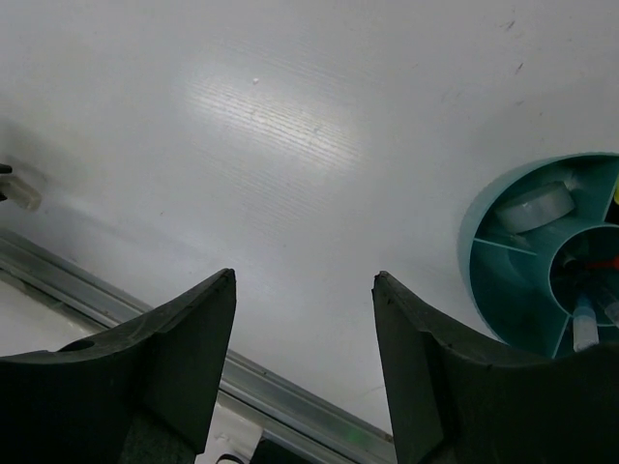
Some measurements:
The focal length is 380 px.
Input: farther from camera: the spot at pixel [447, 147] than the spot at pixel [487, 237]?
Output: Yes.
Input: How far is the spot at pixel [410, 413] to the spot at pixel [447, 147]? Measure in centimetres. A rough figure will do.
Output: Roughly 30 cm.
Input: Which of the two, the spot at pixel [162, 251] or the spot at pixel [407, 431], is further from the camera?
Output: The spot at pixel [162, 251].
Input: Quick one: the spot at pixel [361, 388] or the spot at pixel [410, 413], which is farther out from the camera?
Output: The spot at pixel [361, 388].
